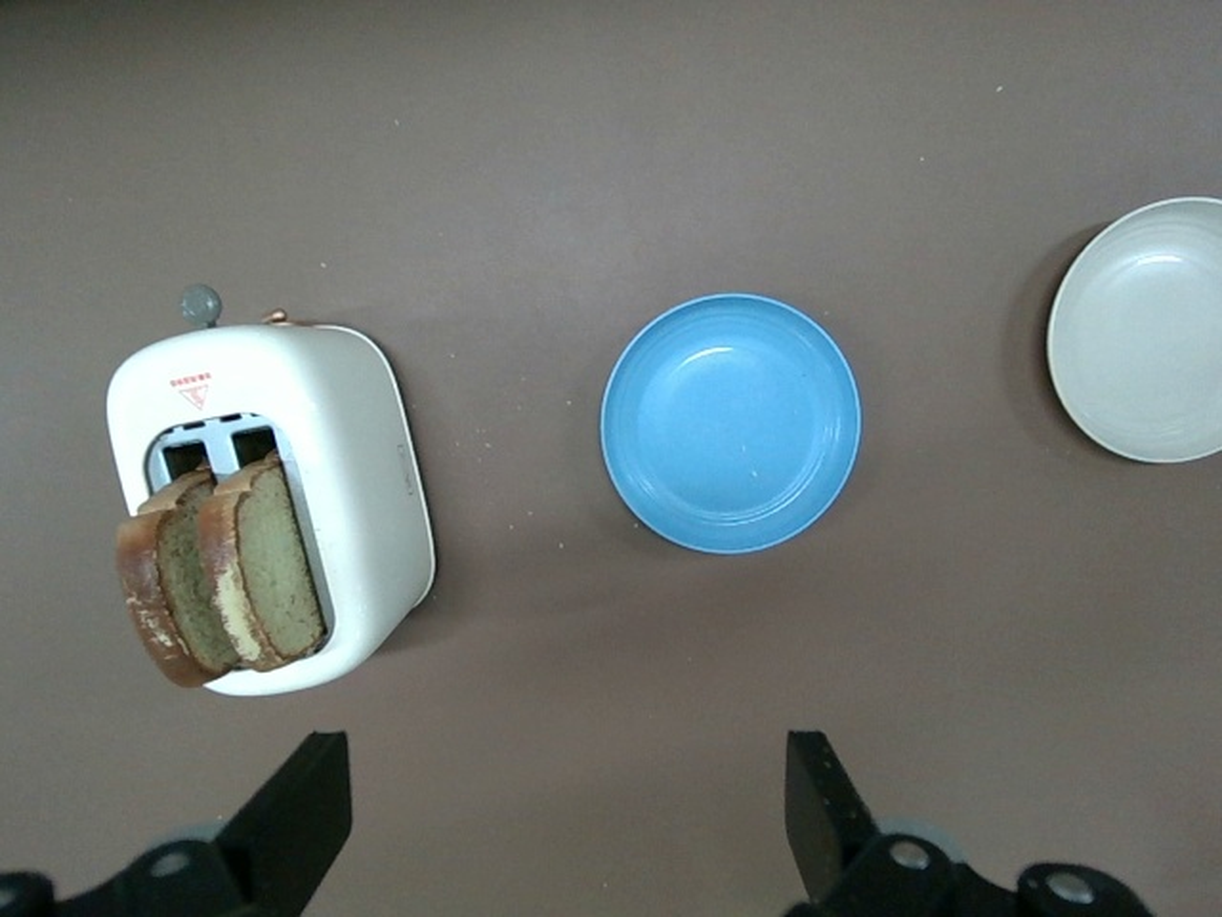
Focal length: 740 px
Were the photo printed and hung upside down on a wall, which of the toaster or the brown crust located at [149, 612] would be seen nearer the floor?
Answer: the toaster
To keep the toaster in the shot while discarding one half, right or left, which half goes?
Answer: right
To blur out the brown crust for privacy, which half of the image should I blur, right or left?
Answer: left
